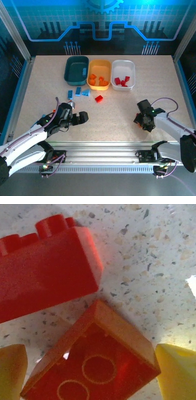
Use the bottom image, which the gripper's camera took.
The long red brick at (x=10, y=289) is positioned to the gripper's left.
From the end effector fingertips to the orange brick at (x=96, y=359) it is 11 mm.
